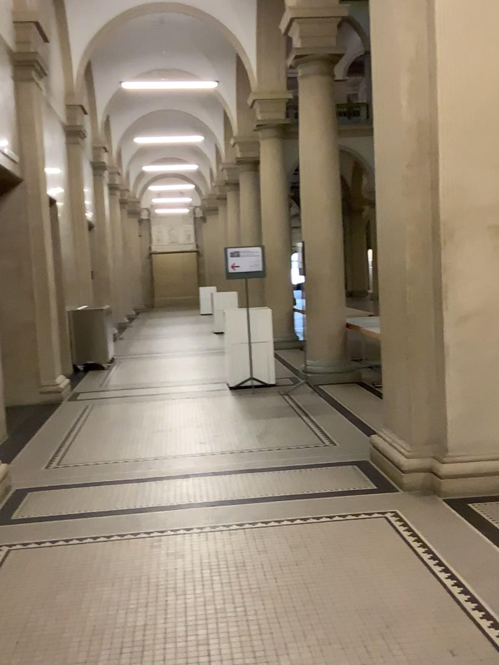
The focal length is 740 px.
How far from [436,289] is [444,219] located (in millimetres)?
448

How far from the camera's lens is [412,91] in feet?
15.8

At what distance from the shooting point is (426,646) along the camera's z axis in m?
2.90

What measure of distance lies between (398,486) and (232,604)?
1.85 meters

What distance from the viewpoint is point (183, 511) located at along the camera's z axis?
4.62 metres

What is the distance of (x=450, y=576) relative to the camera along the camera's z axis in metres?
3.49

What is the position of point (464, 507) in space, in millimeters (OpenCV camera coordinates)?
(1289, 1049, 4429)

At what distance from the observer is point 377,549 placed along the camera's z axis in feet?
12.8

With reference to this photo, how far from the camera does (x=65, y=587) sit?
360 centimetres

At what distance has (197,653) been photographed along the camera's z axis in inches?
115

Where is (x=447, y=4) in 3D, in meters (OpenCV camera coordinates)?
(1.26, -2.09, 4.67)

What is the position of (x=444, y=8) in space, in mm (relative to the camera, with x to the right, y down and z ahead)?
(1237, -2065, 4670)

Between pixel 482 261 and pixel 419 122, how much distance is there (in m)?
1.00

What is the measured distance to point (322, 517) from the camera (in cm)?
441

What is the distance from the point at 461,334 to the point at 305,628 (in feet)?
7.74

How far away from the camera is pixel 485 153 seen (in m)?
4.65
